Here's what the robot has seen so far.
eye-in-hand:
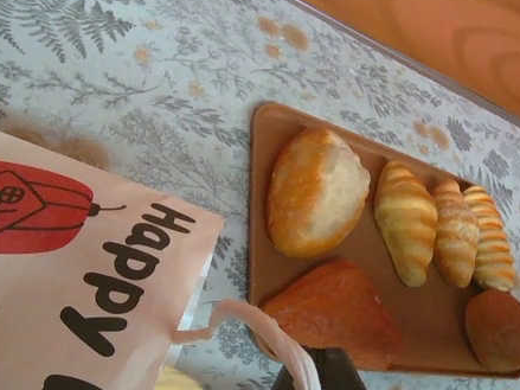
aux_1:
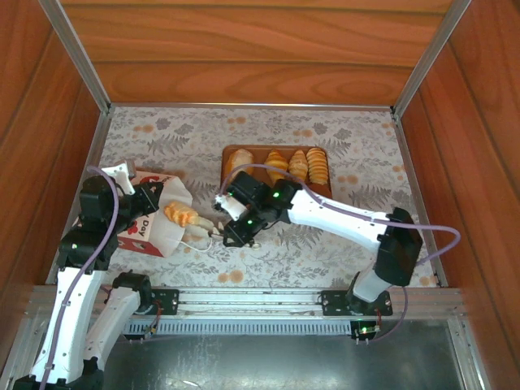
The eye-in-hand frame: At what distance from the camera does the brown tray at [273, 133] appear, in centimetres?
48.7 centimeters
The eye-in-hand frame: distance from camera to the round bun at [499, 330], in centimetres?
47.9 centimeters
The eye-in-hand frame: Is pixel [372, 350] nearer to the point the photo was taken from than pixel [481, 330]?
yes
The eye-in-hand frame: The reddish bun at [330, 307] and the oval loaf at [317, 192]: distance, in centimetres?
10.0 centimeters
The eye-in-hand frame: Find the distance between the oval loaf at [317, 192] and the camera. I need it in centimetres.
40.8 centimeters
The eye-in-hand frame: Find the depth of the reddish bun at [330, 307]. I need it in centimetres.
38.7 centimeters
